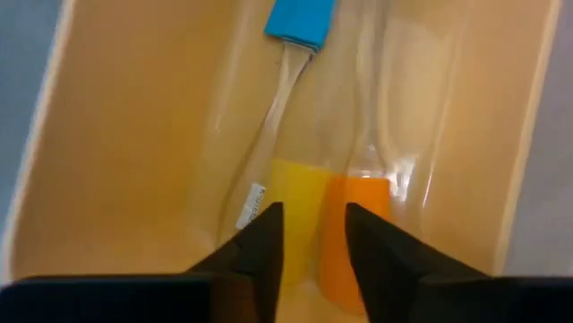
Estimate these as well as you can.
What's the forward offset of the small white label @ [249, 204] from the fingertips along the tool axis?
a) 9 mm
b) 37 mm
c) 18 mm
b)
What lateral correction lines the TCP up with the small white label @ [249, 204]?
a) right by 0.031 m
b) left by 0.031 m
b)
